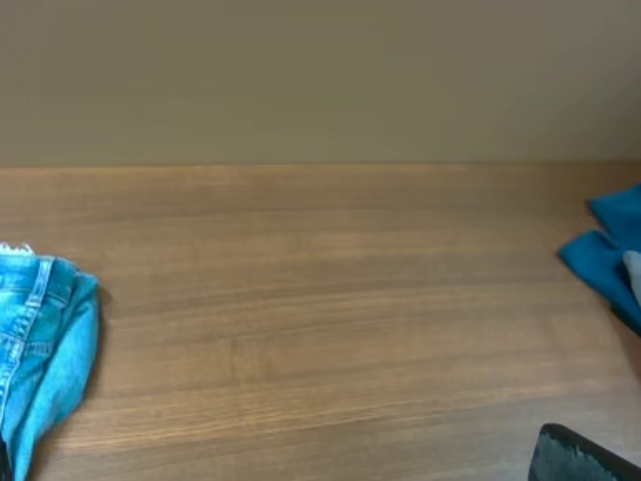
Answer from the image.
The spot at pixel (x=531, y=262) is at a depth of 72.3 cm.
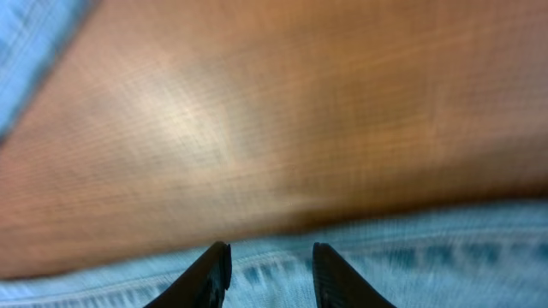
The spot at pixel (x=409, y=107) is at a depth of 9.4 cm.
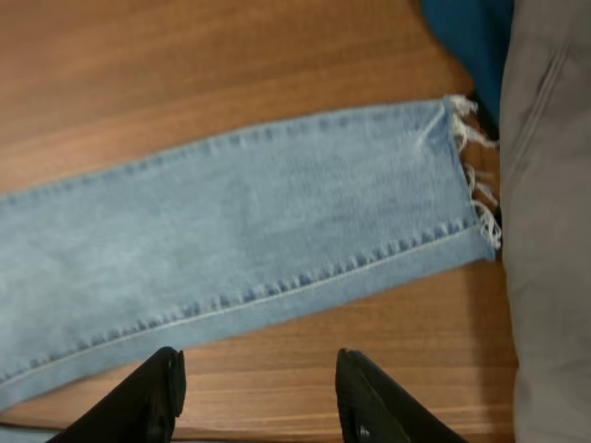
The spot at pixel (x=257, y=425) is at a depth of 30.7 cm.
